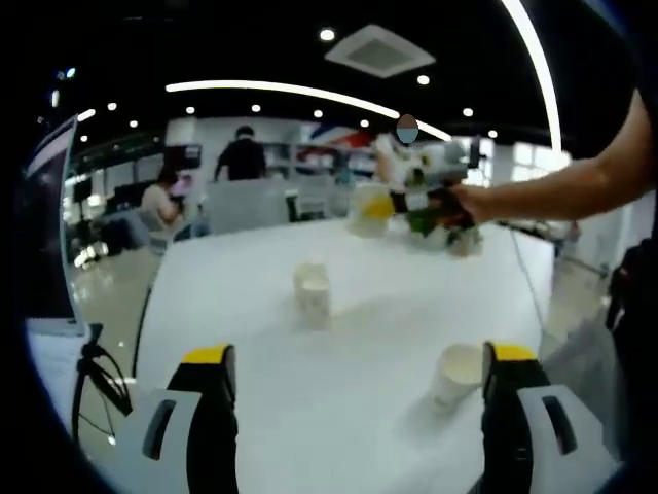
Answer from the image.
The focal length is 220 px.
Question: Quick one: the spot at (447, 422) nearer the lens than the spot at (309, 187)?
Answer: yes

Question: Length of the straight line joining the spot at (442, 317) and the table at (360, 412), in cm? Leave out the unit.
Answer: 29.9

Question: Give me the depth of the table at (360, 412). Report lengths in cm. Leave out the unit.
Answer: 23.8

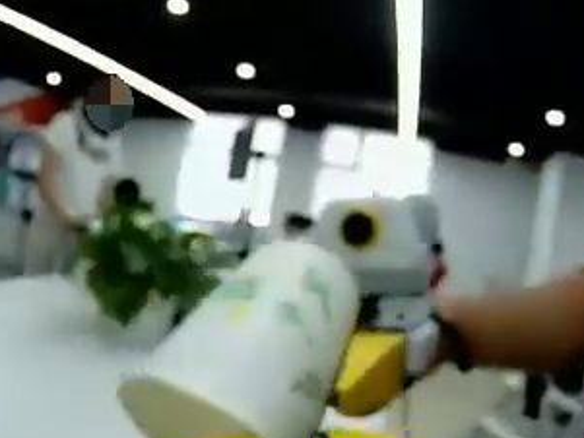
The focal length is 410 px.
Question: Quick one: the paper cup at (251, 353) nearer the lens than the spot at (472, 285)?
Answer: yes

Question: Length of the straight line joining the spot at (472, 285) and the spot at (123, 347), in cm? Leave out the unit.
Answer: 530.0

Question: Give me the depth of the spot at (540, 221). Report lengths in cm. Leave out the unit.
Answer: 462.9

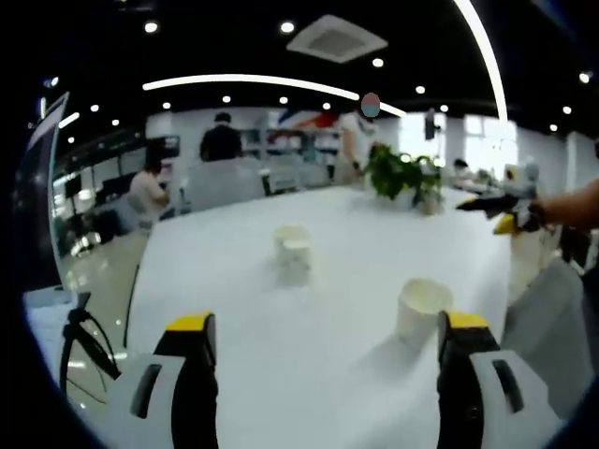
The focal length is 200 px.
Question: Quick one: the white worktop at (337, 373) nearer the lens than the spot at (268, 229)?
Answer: yes

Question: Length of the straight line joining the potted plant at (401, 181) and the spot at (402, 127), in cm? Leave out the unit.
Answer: 589.1

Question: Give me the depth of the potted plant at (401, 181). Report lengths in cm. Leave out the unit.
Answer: 81.0

